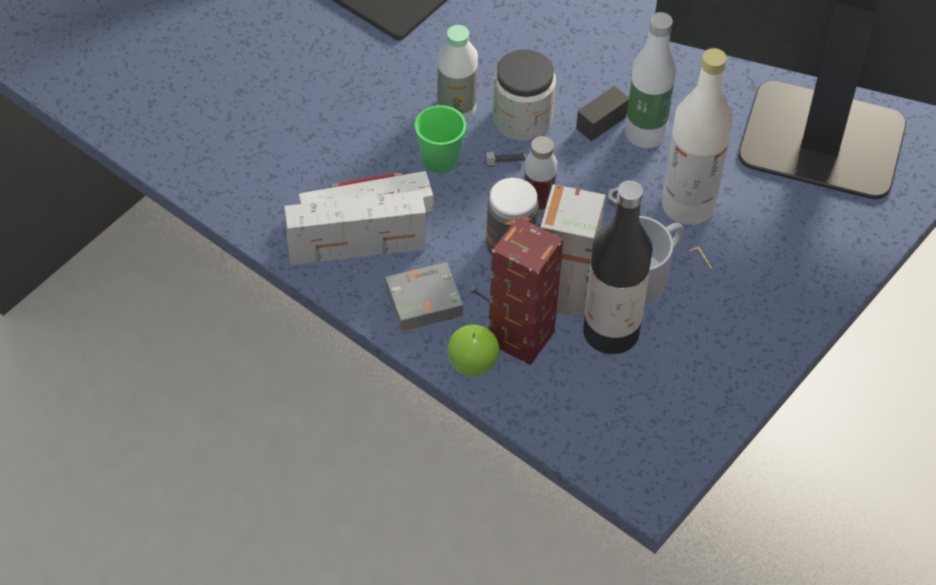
**Question:** What depth would a depth sensor at the camera report for the spot at x=703, y=159 in meters? Roughly is fine.
**Answer:** About 2.6 m.

**Question:** Please tell me the depth of the jar at x=523, y=94 as seen from the camera. Measure in meters. Roughly is fine.
**Answer:** About 2.7 m.

**Question:** For the log: distance between the spot at x=768, y=256 and the bottle at x=651, y=86 in meters? Roughly is fine.
**Answer:** About 0.3 m.

**Question:** Tell me how far into the scene the monitor at x=839, y=63 sits, measured from the camera. Measure in meters. Roughly is fine.
**Answer:** About 2.6 m.

**Question:** Based on this photo, what's the distance between the block at x=602, y=113 and the spot at x=901, y=131 in meters? Roughly is fine.
**Answer:** About 0.4 m.

**Question:** How much distance separates the camera from the block at x=602, y=113 in meters? Roughly is fine.
**Answer:** About 2.8 m.

**Question:** From where the camera sits, does the spot at x=107, y=335 lie nearer than the spot at x=306, y=290? True or false?
**Answer:** False.

